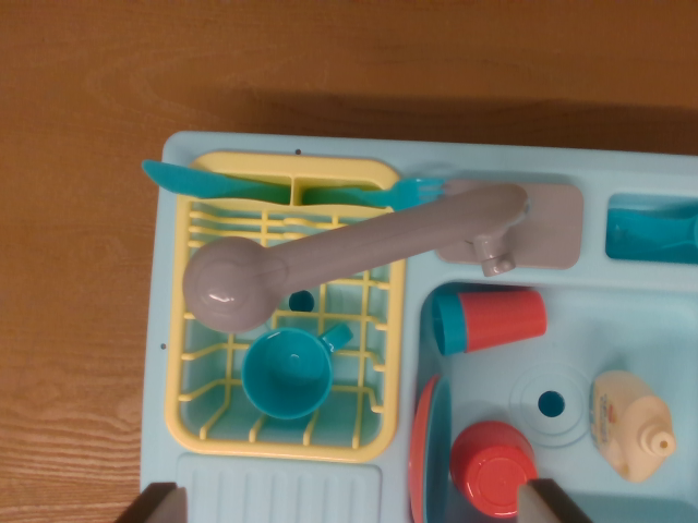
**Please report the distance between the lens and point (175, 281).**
0.404 metres

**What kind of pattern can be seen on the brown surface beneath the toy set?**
Wood grain

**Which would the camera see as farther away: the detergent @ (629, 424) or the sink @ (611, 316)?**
the sink

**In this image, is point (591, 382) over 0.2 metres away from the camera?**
yep

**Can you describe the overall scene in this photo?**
A light blue toy kitchen sink sits on a brown wooden surface, seen from above. A yellow dish rack on the left holds a teal mug, a knife and a fork, with a grey faucet reaching over it. The basin on the right holds red and teal dishes and a cream-coloured bottle.

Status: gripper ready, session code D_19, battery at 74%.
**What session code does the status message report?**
The session code is D_19.

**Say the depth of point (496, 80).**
0.503 metres

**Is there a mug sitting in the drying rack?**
Yes, there is.

